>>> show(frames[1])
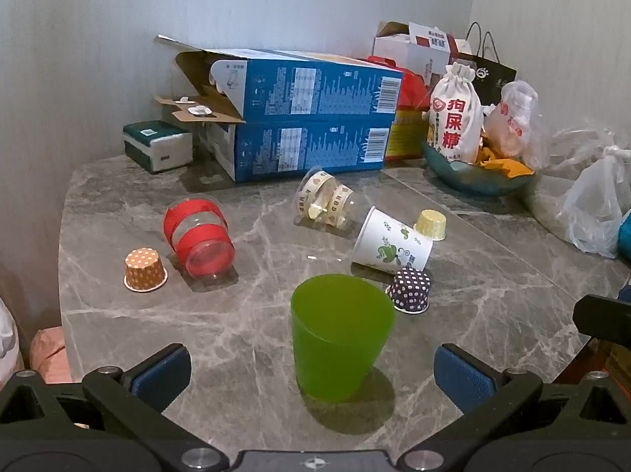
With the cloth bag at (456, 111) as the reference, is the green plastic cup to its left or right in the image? Left
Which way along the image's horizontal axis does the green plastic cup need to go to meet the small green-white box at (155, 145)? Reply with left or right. Left
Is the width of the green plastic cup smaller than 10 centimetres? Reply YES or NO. YES
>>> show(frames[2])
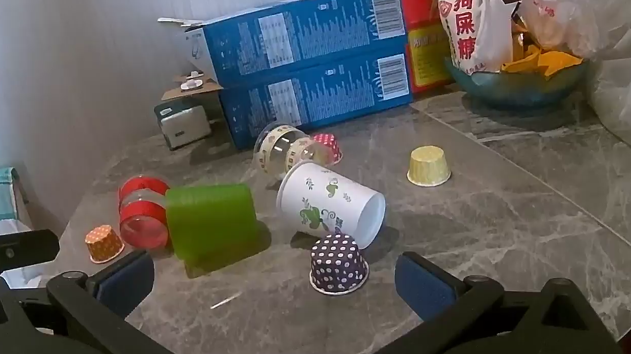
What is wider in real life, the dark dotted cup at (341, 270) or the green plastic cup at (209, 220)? The green plastic cup
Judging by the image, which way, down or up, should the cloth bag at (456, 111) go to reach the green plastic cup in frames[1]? Down
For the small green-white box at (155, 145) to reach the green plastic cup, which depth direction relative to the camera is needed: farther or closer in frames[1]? Closer
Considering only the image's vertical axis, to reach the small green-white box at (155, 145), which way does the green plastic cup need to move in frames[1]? Up
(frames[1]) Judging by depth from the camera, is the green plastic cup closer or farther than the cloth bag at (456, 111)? Closer
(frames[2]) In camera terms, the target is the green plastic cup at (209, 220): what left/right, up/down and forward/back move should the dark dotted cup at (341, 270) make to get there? Left by 10.7 centimetres, up by 2.9 centimetres, forward by 6.4 centimetres
